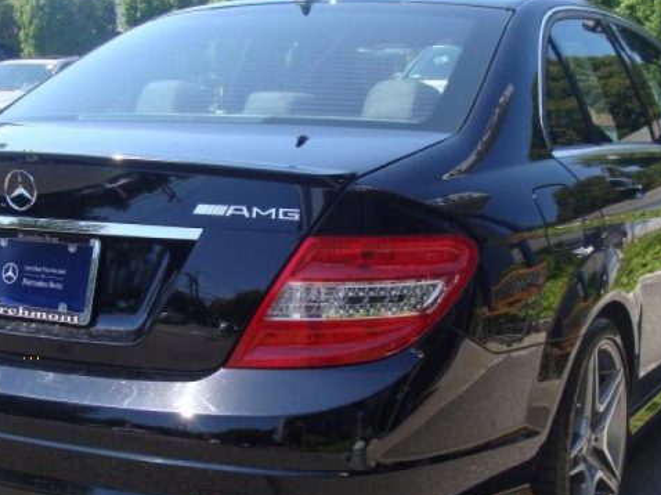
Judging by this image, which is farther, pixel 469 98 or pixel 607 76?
pixel 607 76

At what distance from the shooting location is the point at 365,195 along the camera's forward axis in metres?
2.72

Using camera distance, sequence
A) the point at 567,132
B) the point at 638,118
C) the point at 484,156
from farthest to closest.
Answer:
1. the point at 638,118
2. the point at 567,132
3. the point at 484,156

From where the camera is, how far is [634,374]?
3924 millimetres

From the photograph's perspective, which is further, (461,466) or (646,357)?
(646,357)

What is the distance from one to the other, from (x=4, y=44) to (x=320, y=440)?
21.1 metres

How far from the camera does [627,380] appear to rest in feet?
12.7

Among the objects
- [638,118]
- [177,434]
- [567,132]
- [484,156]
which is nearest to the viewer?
[177,434]

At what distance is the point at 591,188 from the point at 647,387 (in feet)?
3.12

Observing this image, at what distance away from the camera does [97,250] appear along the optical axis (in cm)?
281

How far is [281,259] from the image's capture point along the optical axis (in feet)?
8.79

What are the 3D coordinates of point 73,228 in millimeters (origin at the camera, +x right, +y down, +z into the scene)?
(-631, -46, 2849)

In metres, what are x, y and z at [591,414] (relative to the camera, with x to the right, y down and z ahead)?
(0.80, 0.51, 3.59)

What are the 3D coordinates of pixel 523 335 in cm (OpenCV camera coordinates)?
(50, 23, 302)

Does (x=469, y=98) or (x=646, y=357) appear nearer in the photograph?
(x=469, y=98)

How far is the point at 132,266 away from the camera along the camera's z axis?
279 centimetres

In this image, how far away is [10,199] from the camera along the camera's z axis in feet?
9.70

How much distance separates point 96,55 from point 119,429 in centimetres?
200

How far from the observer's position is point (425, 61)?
3.57m

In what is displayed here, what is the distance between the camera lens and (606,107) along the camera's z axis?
4.20 metres

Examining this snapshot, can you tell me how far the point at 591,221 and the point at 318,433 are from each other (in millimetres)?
1330

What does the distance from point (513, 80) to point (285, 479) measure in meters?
1.46

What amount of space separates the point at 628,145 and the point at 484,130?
3.86 ft
